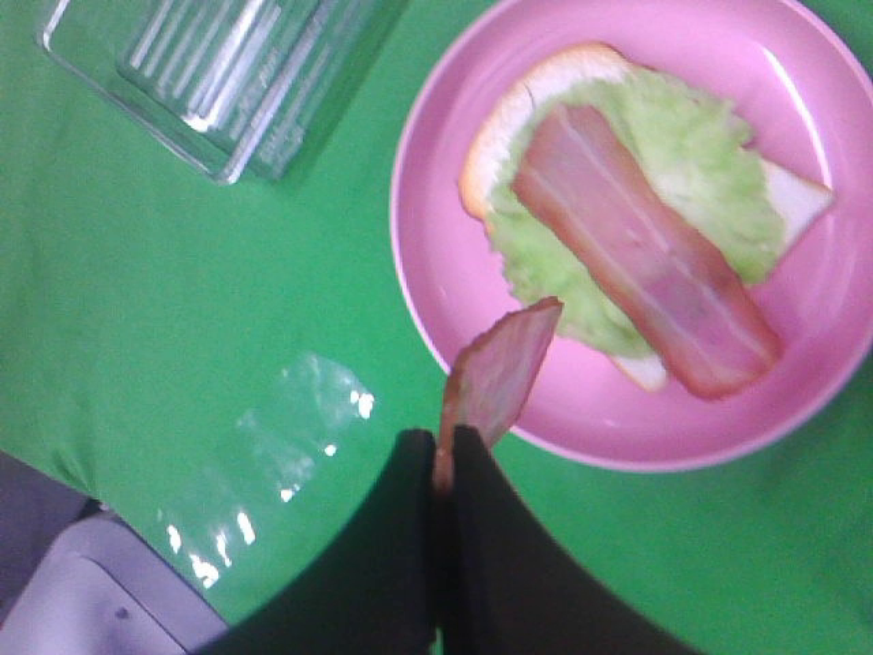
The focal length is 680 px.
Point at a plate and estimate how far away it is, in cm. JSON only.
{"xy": [761, 53], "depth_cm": 29.3}
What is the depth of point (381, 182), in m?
0.347
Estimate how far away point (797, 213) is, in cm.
27.8
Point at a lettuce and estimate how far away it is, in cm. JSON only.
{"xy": [686, 137], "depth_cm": 28.5}
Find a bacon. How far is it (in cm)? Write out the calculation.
Pixel: (580, 180)
Edge pixels: (536, 128), (755, 379)
Apparent size = √((755 - 536)² + (379 - 128)²) = 333 px
Real size ≈ 13.8 cm
Distance from the camera = focal length × real size / apparent size = 680 × 13.8 / 333 = 28.2 cm
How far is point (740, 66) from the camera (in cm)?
29.7
